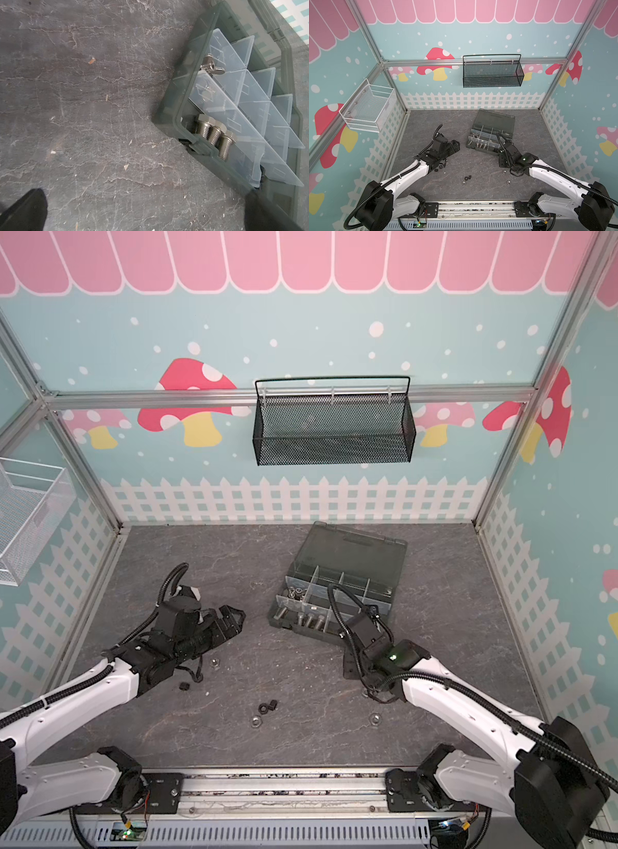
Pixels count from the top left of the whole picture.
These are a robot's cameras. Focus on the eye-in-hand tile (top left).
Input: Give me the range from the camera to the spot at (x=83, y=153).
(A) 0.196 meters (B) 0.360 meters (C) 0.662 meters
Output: (A) 0.196 meters
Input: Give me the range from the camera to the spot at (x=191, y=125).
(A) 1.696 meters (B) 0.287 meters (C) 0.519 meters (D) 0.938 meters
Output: (B) 0.287 meters
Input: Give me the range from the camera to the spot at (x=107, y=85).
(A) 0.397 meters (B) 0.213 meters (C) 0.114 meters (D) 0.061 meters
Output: (B) 0.213 meters
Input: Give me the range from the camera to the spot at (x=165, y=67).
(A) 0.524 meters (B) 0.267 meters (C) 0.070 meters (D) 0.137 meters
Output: (B) 0.267 meters
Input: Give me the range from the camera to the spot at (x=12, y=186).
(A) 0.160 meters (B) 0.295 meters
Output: (A) 0.160 meters
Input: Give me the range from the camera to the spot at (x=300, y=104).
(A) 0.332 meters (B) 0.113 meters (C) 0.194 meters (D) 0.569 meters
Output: (D) 0.569 meters
